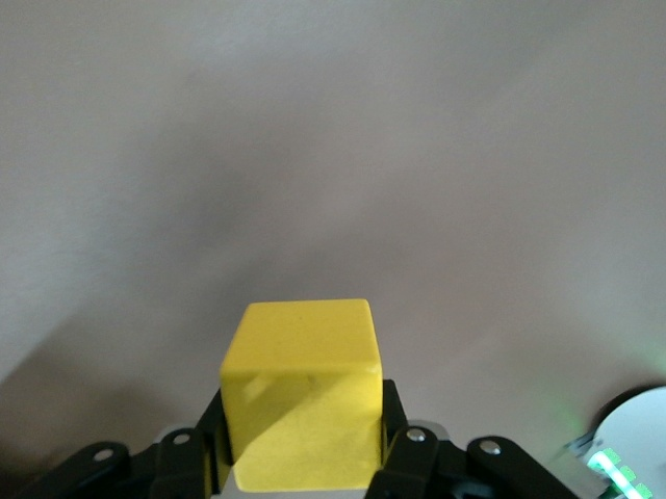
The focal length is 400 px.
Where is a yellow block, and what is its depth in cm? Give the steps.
Pixel: (302, 368)
Opposite edges: (223, 398), (381, 393)
Size in pixels = √((381 - 223)² + (398 - 393)²) = 158 px
Actual size ≈ 4.9 cm
Depth = focal length × actual size / size in pixels = 400 × 4.9 / 158 = 12.4 cm
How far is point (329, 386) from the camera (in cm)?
12.2
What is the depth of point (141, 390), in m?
0.431
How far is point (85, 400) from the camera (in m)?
0.427
